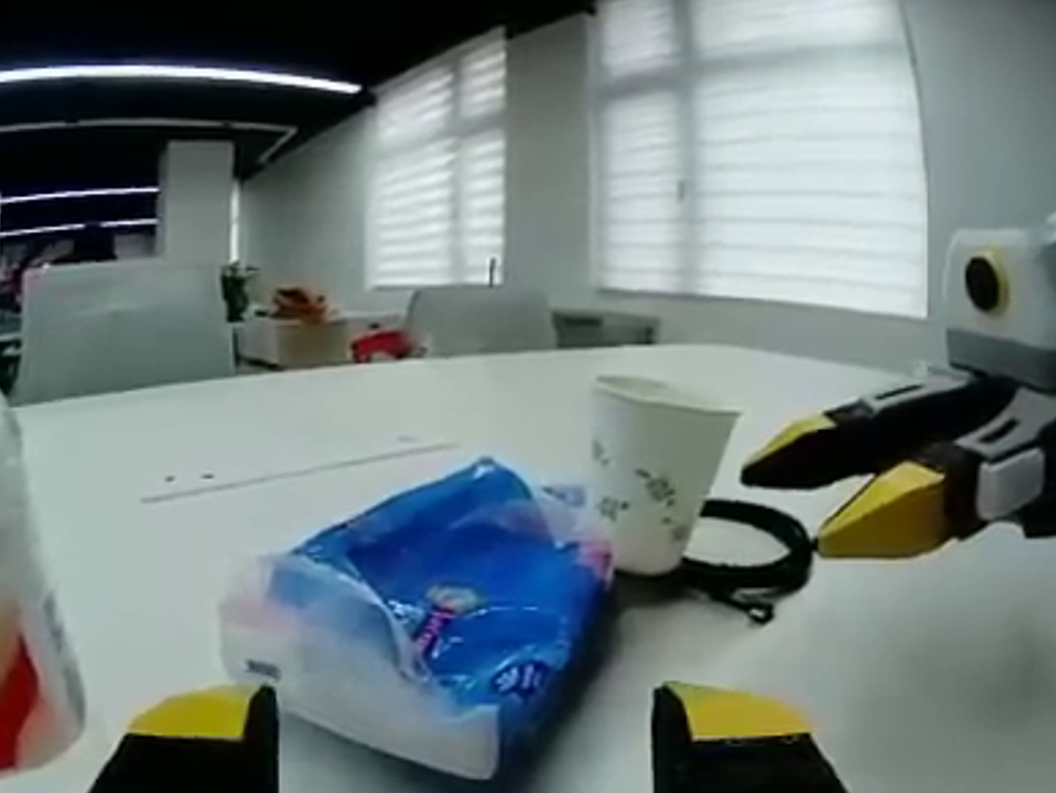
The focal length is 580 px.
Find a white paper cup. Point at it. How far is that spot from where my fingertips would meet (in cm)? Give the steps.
Where the fingertips would meet: pixel (470, 646), depth ≈ 12.4 cm
White paper cup: pixel (663, 433), depth ≈ 24.1 cm
Ahead = object depth − fingertip depth = 24.1 − 12.4 = 11.7 cm
Right of the fingertips ≈ 8.0 cm
Down from the fingertips ≈ -4.6 cm
Distance = √(ahead² + right² + down²) = √(11.7² + 8.0² + (-4.6)²) = 14.9 cm
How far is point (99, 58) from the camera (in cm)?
276.4
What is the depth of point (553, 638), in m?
0.17
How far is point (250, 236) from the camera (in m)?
5.67
